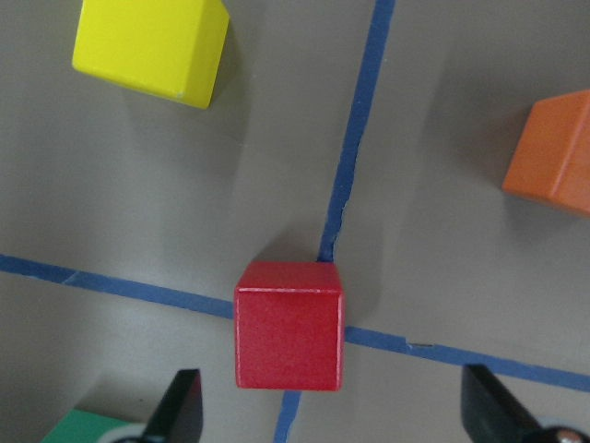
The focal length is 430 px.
> Shift needed to aim at the yellow block, excluding any forward motion?
left 6.8 cm and up 12.6 cm
> Would the gripper still be short of the yellow block after advancing 1 cm in the direction it points? (Y/N)
Y
